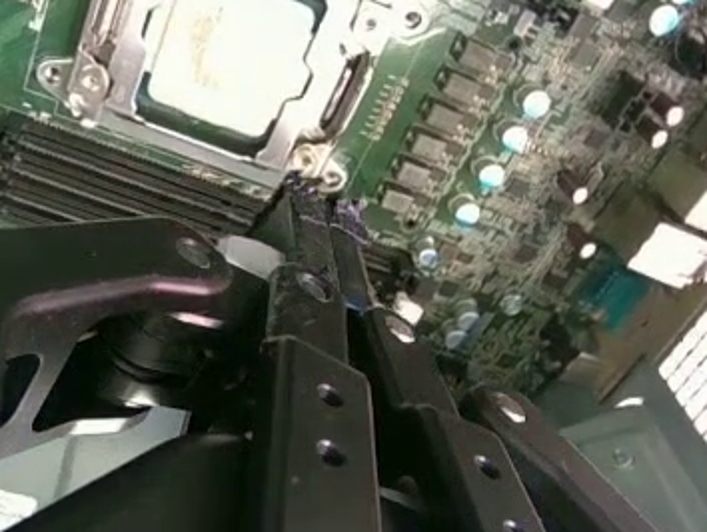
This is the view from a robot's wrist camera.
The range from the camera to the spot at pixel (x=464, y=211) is 265 mm.
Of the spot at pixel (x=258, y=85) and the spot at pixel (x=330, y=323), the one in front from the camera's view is the spot at pixel (x=330, y=323).
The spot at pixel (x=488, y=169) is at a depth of 258 mm.
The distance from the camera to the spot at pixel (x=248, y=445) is 87 mm.
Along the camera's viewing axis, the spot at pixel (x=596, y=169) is 270 mm out.
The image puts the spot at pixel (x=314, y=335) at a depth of 110 mm.
